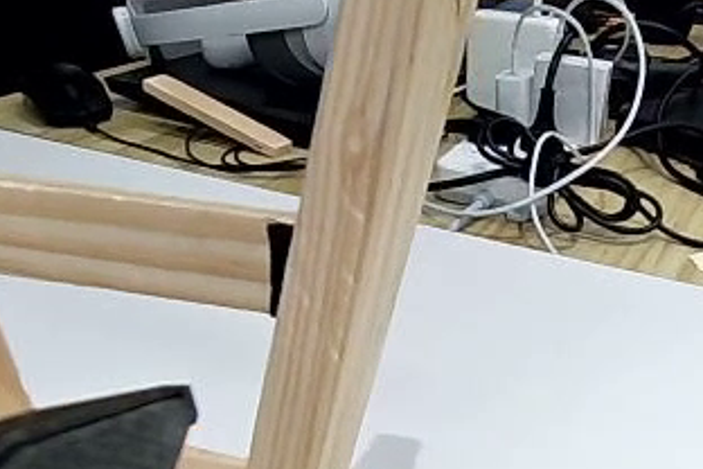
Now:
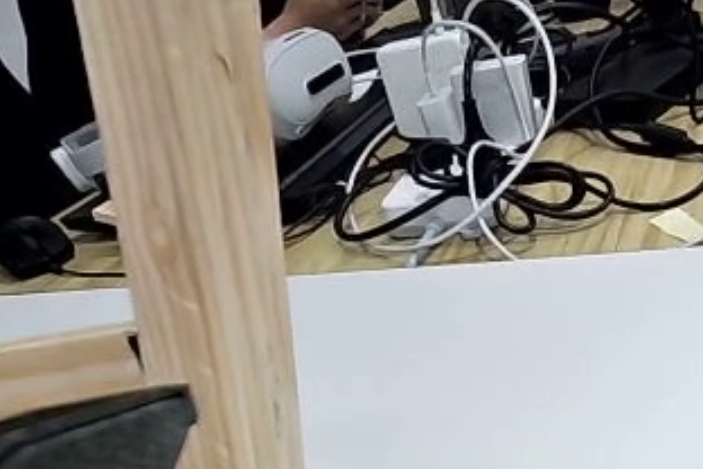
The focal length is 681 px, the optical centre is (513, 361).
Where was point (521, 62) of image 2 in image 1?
[608, 68]
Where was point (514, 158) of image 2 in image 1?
[578, 158]
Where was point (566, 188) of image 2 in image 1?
[618, 200]
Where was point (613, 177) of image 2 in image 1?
[663, 203]
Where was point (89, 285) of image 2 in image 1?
[122, 152]
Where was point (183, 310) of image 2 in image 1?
[350, 216]
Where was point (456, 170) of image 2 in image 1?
[518, 152]
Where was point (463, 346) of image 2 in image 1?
[492, 320]
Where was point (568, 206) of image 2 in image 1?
[617, 218]
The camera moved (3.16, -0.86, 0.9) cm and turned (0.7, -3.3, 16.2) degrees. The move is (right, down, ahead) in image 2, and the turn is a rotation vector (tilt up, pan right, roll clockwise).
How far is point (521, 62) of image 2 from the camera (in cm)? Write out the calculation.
In image 1: (608, 68)
Lens distortion: small
With the camera's turn undone = (608, 68) rotated by (-0.7, 3.3, -16.2) degrees = (562, 56)
Parallax in x = 562 − 521 = 41 px
Pixels from centre = 562 − 513 = 49 px
Depth = (focal length × move right − pixels from centre × move ahead) / parallax = (681 × 3.16 − 49 × 0.9) / 41 = (2151.96 − 44.1) / 41 = 2107.86 / 41 = 51.4 cm
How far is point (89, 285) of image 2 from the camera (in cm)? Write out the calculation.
In image 1: (122, 152)
Lens distortion: small
With the camera's turn undone = (122, 152) rotated by (-0.7, 3.3, -16.2) degrees = (134, 275)
Parallax in x = 134 − 89 = 45 px
Pixels from centre = 134 − 513 = -379 px
Depth = (focal length × move right − pixels from centre × move ahead) / parallax = (681 × 3.16 − (-379) × 0.9) / 45 = (2151.96 − (-341.1)) / 45 = 2493.06 / 45 = 55.4 cm
